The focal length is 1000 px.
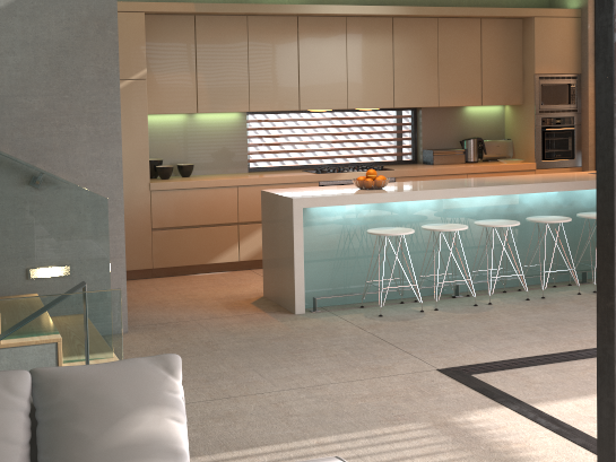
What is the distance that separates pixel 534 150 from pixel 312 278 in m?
3.90

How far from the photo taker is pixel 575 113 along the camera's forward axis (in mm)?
10884

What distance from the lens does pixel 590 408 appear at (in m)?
5.40

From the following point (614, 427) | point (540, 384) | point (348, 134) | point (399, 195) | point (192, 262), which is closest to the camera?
point (614, 427)

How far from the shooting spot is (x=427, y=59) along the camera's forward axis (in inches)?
409

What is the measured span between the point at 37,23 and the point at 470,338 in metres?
3.68

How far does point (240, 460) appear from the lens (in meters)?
4.74

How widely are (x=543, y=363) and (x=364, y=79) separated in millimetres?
4667

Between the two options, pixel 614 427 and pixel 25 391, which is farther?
pixel 614 427

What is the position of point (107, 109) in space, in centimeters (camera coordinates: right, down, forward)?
(-142, -87, 707)

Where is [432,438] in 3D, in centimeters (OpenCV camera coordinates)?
(61, 101, 495)

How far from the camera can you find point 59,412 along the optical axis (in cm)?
308

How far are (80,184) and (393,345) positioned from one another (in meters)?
2.46

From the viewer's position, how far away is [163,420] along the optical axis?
124 inches

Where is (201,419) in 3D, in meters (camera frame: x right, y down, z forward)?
(-0.55, 0.98, 5.33)

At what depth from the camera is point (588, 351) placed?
645 cm

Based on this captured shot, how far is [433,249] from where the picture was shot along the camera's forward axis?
791cm

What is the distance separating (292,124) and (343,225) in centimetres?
279

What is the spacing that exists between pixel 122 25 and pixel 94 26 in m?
2.12

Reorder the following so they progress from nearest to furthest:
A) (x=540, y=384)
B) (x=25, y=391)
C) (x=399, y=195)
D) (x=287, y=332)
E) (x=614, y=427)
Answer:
(x=25, y=391)
(x=614, y=427)
(x=540, y=384)
(x=287, y=332)
(x=399, y=195)

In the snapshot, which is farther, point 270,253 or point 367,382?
point 270,253

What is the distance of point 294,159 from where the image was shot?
10589 millimetres

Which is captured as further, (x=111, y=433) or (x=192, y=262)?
(x=192, y=262)
